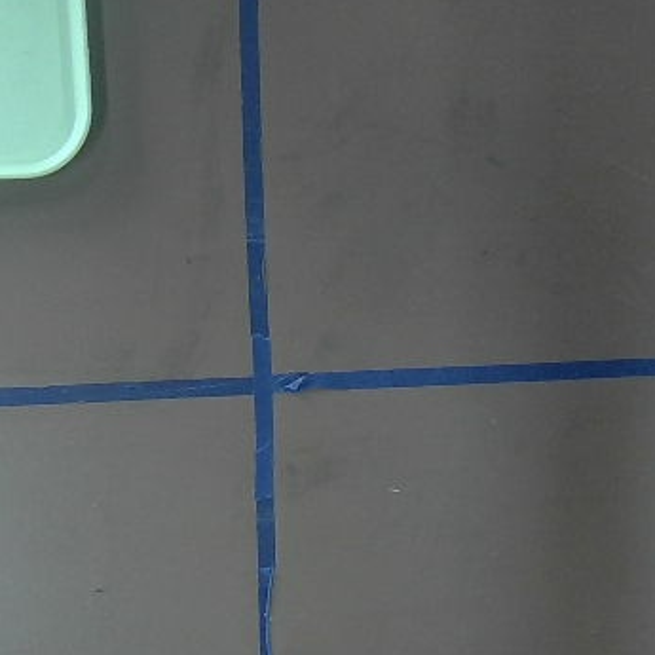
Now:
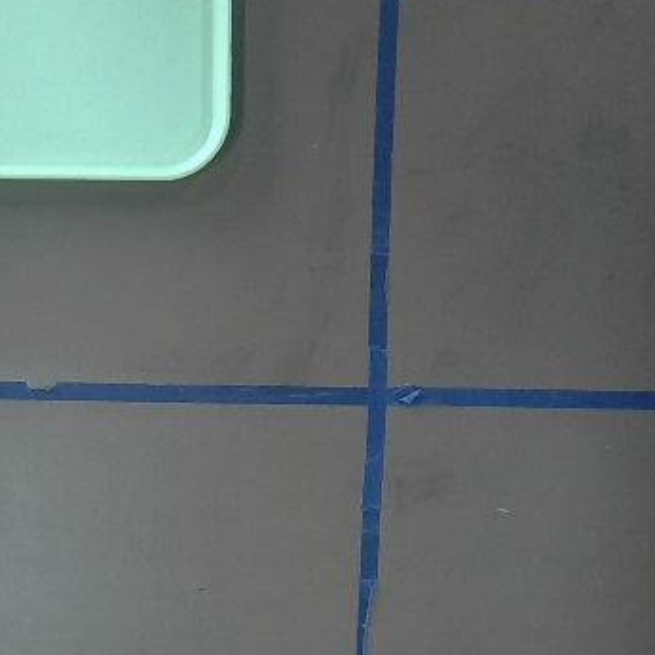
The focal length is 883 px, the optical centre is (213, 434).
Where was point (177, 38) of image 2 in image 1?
[32, 31]
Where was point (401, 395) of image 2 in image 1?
[287, 382]
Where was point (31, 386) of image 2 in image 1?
out of view
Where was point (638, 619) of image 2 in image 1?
[534, 588]
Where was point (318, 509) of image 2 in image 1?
[211, 502]
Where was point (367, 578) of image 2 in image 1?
[265, 566]
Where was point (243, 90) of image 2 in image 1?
[105, 81]
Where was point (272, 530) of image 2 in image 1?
[167, 526]
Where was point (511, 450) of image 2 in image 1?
[399, 431]
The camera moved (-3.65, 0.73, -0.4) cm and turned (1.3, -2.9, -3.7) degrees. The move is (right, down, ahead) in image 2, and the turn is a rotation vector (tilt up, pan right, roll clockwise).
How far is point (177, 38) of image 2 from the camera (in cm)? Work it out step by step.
Same point in image 1: (32, 31)
Lens distortion: small
Without the rotation = (32, 31) rotated by (-1.3, 2.9, 3.7) degrees = (105, 49)
Disparity in x = 105 - 177 = -72 px
Pixels from centre = 105 - 213 = -108 px
Depth = (focal length * move right - pixels from centre * move ahead) / disparity = (883 * (-3.65) - (-108) * (-0.4)) / (-72) = (-3222.95 - 43.2) / (-72) = -3266.15 / (-72) = 45.4 cm
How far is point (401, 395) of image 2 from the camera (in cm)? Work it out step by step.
Same point in image 1: (287, 382)
Lens distortion: small
Without the rotation = (287, 382) rotated by (-1.3, 2.9, 3.7) degrees = (335, 408)
Disparity in x = 335 - 401 = -66 px
Pixels from centre = 335 - 213 = 122 px
Depth = (focal length * move right - pixels from centre * move ahead) / disparity = (883 * (-3.65) - 122 * (-0.4)) / (-66) = (-3222.95 - (-48.8)) / (-66) = -3174.15 / (-66) = 48.1 cm
